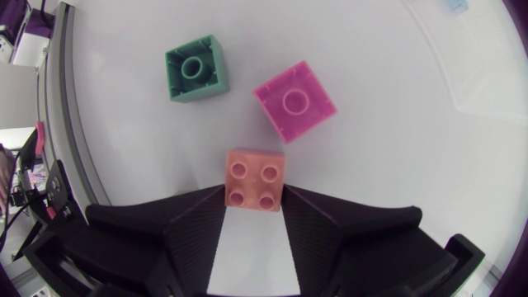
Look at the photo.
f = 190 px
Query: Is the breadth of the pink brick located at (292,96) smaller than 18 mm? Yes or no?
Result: no
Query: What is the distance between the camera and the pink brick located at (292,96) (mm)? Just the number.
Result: 93
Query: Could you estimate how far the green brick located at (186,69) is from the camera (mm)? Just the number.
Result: 97
